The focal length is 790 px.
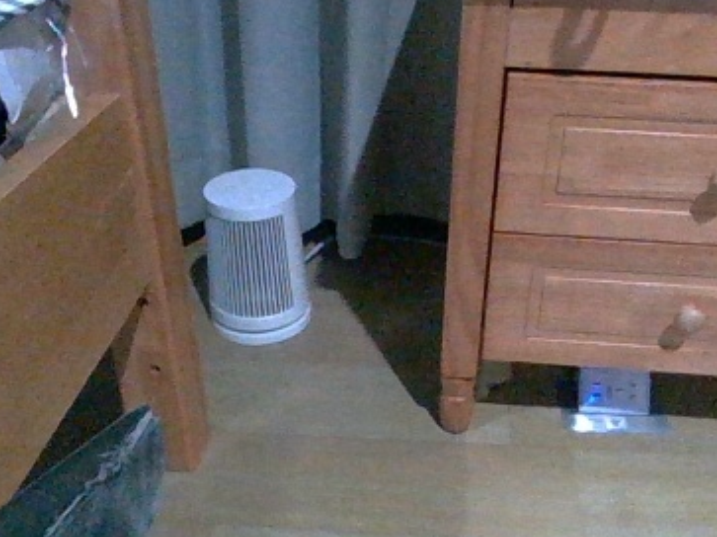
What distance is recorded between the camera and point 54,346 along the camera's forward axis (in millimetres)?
490

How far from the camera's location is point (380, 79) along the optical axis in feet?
3.325

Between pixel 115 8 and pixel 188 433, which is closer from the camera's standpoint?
pixel 115 8

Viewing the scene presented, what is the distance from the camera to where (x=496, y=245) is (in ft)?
2.423

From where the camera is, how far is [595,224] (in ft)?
2.309

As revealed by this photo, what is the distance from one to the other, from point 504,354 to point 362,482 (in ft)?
0.643

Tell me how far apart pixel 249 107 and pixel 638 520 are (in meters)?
0.682

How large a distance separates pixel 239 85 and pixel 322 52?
0.119 meters

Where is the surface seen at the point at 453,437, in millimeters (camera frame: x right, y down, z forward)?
(104, 184, 855)

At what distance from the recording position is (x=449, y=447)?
0.843 metres

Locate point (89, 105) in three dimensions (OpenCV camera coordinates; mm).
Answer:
(-187, -114, 563)

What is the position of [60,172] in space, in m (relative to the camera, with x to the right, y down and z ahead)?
(-0.181, -0.058, 0.492)

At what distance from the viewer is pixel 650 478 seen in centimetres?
79.2

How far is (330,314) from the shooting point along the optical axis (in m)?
1.064

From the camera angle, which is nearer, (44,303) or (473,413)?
(44,303)

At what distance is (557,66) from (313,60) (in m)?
0.455

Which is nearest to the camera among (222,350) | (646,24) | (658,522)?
(646,24)

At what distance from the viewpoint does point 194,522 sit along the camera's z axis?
2.528ft

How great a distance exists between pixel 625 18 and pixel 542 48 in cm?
6.7

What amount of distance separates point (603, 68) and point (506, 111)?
8.6 cm

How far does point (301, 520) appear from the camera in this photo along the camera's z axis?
768 millimetres

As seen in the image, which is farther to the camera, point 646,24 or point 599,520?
point 599,520

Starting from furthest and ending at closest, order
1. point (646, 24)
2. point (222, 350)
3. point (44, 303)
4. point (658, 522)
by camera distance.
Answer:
point (222, 350) → point (658, 522) → point (646, 24) → point (44, 303)
